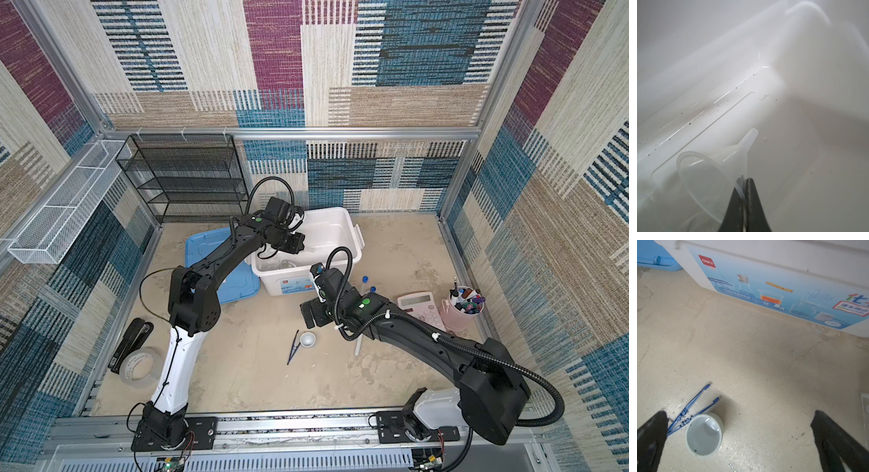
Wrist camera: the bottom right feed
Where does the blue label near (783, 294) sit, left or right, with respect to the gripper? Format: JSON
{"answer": "right"}
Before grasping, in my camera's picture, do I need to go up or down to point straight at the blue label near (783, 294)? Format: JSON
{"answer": "up"}
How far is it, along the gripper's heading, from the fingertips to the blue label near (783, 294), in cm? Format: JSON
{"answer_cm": 9.9}
